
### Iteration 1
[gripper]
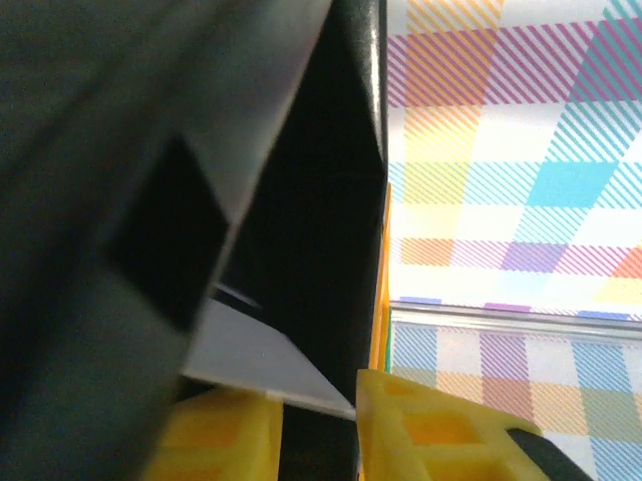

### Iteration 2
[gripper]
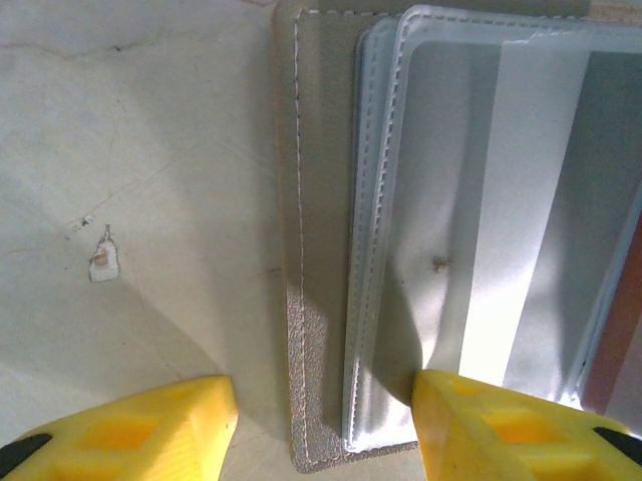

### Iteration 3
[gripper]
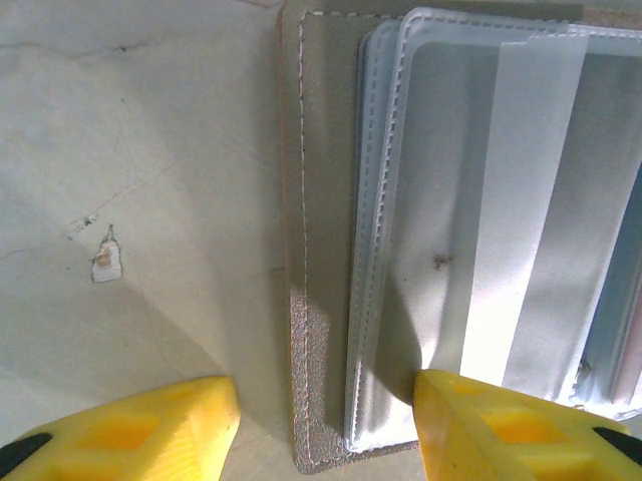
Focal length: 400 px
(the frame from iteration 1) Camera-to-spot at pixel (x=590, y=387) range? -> 74.7 cm

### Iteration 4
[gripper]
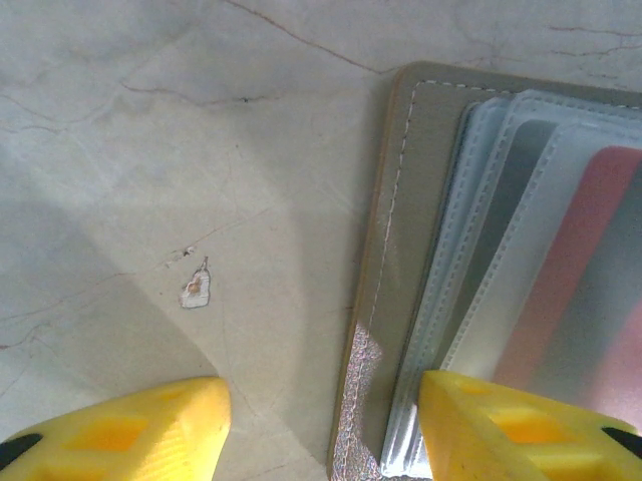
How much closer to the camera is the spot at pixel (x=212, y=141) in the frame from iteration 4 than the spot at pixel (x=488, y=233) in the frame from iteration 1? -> 56.8 cm
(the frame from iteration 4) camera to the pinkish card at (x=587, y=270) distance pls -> 8.7 cm
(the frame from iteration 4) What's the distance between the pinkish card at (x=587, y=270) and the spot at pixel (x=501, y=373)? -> 3.1 cm
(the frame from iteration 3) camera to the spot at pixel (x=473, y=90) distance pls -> 6.9 cm
